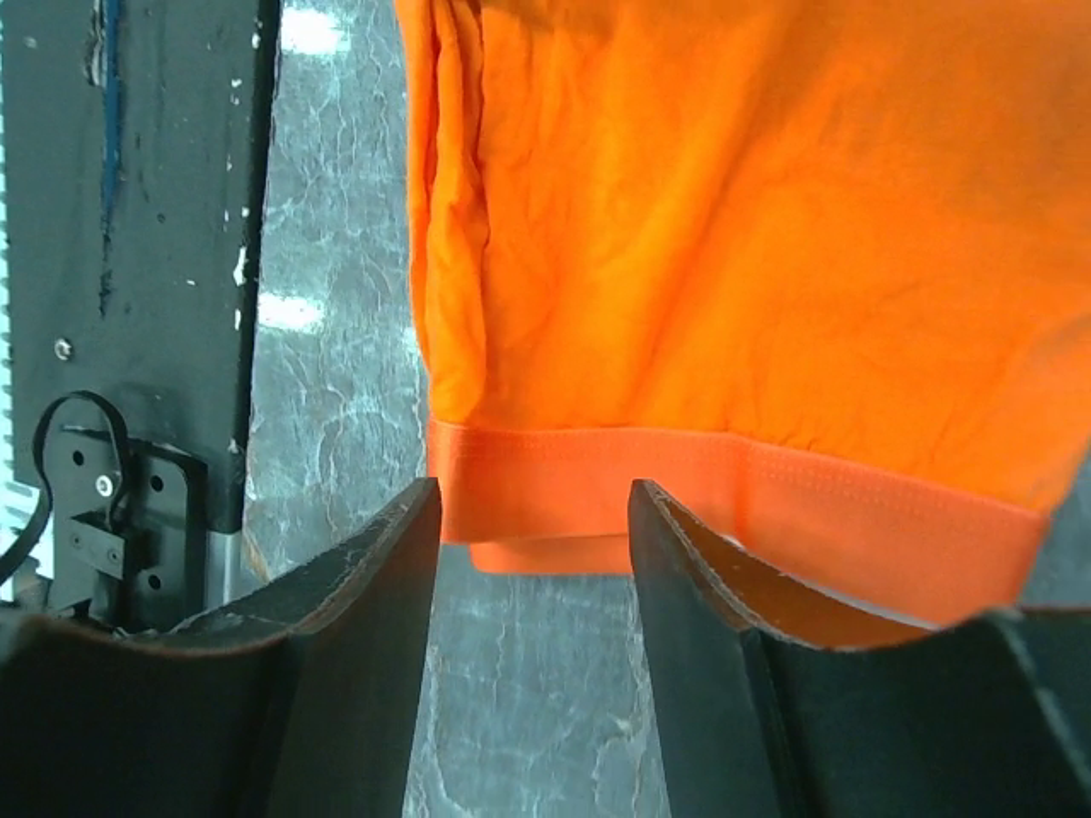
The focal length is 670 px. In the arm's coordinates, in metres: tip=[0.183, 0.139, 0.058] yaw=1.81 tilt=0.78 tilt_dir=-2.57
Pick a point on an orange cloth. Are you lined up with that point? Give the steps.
Orange cloth: at (752, 254)
Going straight down, the gripper lands at: (566, 475)
Gap right in the picture: about 0.045 m
Gap up in the picture: about 0.056 m
Picture right, in the arm's axes = (cos(yaw), sin(yaw)) = (cos(1.81), sin(1.81)) = (-0.237, 0.972)
Picture up, in the arm's axes = (-sin(yaw), cos(yaw)) = (-0.972, -0.237)
Move = gap right * picture right + gap up * picture up = 0.045 * (-0.237, 0.972) + 0.056 * (-0.972, -0.237) = (-0.065, 0.030) m
Goal = tip + move = (0.183, 0.139) + (-0.065, 0.030) = (0.118, 0.169) m
Distance to move = sqrt((-0.065)^2 + 0.030^2) = 0.072 m
Lined up (within 0.02 m)? 0.072 >= 0.02, so no
